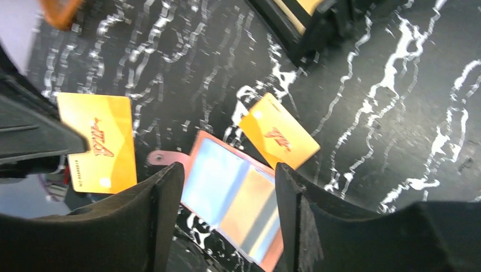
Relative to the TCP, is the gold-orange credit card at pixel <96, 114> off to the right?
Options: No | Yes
No
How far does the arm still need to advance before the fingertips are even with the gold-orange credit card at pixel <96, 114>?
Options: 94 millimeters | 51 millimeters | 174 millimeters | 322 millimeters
51 millimeters
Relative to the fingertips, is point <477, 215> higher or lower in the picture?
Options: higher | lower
lower
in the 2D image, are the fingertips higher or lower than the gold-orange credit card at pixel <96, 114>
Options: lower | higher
lower
